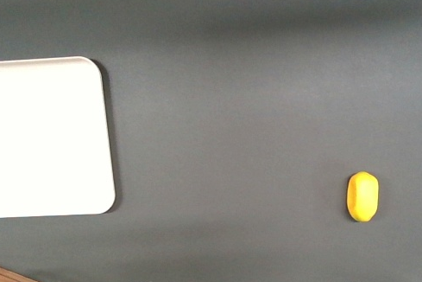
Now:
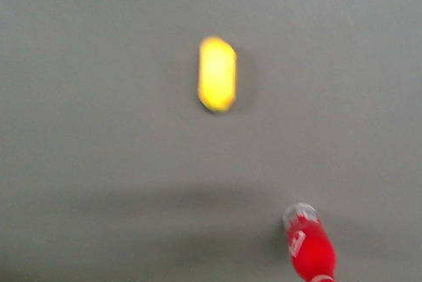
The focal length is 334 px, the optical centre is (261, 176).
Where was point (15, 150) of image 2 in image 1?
[212, 254]
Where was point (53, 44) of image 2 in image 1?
[247, 180]
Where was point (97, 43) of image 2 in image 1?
[277, 178]
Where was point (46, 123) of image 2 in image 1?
[236, 234]
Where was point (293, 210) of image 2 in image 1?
out of view
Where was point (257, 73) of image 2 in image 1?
[392, 192]
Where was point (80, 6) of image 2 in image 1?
[267, 154]
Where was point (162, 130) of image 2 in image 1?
[321, 236]
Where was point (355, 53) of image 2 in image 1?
out of view
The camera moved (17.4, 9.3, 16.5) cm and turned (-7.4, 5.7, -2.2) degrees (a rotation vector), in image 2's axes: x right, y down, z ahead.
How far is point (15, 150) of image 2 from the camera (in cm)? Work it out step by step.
Match in image 1: (212, 254)
Lens distortion: too large to triangulate
Estimated depth ≈ 43.6 cm
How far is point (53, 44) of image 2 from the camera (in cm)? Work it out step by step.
Match in image 1: (247, 180)
Lens distortion: small
Without the rotation = (247, 180) rotated by (7.4, -5.7, 2.2) degrees = (214, 135)
Parallax in x = 214 - 53 = 161 px
Pixels from centre = 214 - 261 = -47 px
Depth = (focal length · move right - pixels from centre · move ahead) / parallax = (334 · 17.4 - (-47) · 16.5) / 161 = (5811.6 - (-775.5)) / 161 = 6587.1 / 161 = 40.9 cm
